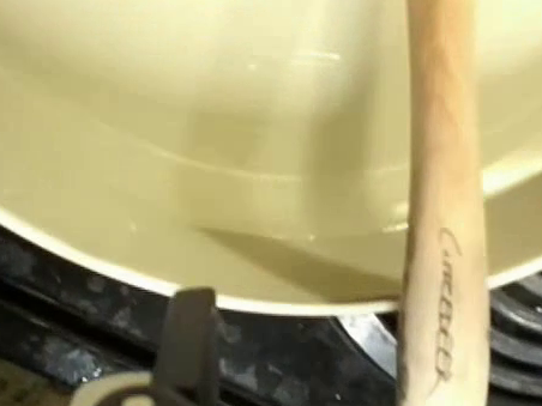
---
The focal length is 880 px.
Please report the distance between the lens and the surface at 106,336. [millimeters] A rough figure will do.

Somewhere near 285 millimeters.

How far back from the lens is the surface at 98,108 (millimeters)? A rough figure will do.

Estimated at 244 millimeters.

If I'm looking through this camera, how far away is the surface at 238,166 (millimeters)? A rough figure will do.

Maybe 260 millimeters.

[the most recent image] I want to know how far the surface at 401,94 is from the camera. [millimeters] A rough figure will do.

It's roughly 262 millimeters from the lens.

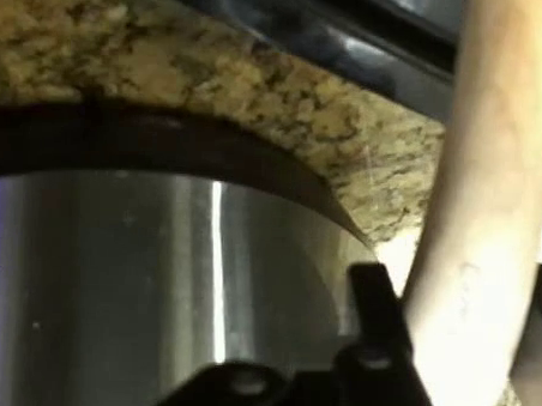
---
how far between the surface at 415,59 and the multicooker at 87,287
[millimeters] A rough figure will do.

It's about 120 millimeters.

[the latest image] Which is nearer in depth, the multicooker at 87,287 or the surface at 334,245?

The multicooker at 87,287 is the nearer one.

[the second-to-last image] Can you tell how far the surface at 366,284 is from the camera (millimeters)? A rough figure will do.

Close to 242 millimeters.

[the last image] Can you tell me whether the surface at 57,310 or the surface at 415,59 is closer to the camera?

The surface at 415,59 is nearer.

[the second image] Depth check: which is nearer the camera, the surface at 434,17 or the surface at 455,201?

The surface at 455,201.

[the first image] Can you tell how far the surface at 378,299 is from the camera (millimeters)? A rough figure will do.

About 236 millimeters.

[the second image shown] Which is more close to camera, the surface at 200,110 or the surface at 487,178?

The surface at 487,178 is closer.

